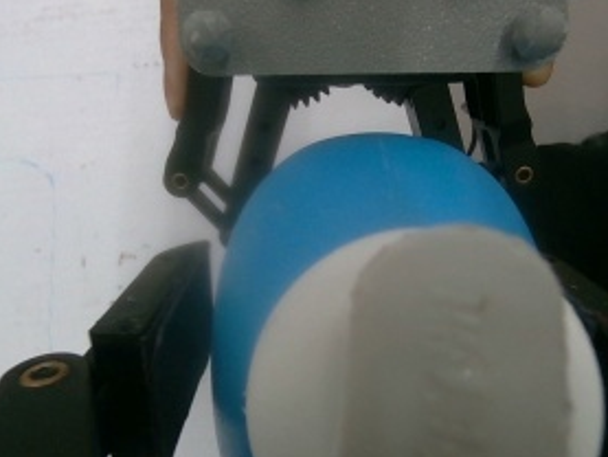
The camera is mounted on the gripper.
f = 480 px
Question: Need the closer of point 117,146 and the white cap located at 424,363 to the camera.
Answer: white cap located at 424,363

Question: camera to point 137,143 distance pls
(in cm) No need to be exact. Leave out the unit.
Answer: 39

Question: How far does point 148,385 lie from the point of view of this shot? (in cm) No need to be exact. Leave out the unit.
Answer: 7

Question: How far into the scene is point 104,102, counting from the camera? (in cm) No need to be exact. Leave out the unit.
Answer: 40

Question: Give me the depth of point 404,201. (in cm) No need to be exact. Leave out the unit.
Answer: 7

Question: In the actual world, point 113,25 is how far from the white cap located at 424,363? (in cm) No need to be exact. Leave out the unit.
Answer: 44

